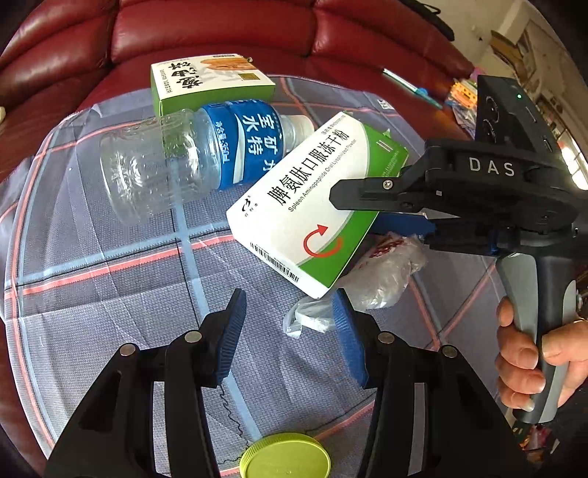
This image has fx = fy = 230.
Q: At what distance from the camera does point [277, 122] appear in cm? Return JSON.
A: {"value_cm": 13.5}
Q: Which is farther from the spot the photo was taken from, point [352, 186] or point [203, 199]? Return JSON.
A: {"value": "point [203, 199]"}
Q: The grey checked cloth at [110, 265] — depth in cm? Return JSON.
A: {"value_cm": 11.8}
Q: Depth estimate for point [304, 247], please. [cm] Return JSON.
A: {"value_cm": 12.2}
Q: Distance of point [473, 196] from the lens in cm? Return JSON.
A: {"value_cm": 7.4}
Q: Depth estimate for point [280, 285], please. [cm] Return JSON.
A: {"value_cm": 14.5}
